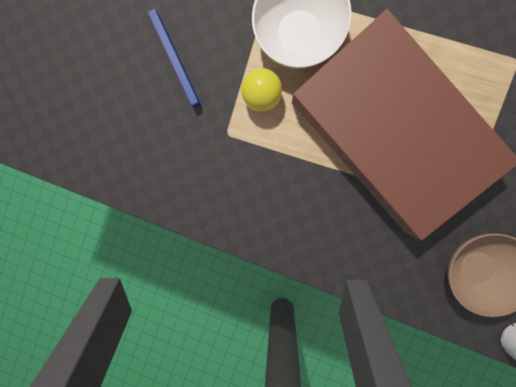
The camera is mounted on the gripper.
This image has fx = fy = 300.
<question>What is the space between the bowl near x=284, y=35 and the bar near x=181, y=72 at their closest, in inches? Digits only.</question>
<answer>4.4</answer>
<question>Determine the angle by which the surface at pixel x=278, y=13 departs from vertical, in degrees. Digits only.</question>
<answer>52</answer>
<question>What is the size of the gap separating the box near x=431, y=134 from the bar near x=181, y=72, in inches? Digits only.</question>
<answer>5.3</answer>
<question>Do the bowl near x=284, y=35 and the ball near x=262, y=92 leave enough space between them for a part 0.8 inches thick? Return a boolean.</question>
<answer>False</answer>
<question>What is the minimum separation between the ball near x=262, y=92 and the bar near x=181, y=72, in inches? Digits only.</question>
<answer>2.6</answer>
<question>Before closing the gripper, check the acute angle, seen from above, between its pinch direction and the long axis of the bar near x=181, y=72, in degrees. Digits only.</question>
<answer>65</answer>
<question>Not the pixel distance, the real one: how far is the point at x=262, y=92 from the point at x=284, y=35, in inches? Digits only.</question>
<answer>4.3</answer>
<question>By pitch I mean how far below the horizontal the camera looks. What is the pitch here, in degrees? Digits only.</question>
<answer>84</answer>
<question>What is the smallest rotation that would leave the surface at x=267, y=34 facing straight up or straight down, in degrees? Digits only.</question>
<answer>45</answer>
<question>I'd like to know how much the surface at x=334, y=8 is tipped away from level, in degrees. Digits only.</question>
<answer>52</answer>
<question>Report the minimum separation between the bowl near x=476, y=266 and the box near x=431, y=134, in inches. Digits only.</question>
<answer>1.9</answer>
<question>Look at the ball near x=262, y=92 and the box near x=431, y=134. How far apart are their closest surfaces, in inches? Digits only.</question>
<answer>0.6</answer>
